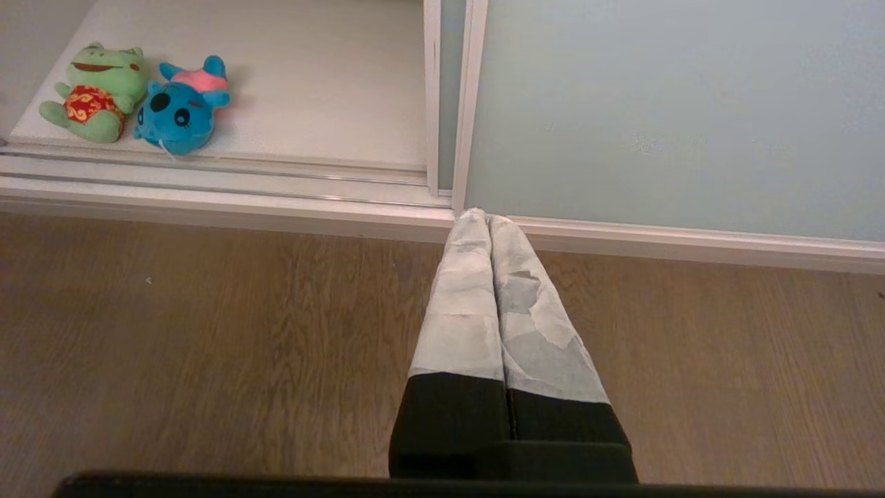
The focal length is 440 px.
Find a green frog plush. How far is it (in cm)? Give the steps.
Position in the image: (102, 94)
Endpoints: (73, 132), (121, 50)
Size in pixels = √((121 - 73)² + (132 - 50)²) = 95 px
True size ≈ 16.2 cm
Depth = focal length × true size / size in pixels = 440 × 16.2 / 95 = 75.0 cm
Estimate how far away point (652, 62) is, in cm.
46.2
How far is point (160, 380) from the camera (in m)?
0.69
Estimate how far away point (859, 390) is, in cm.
75.5
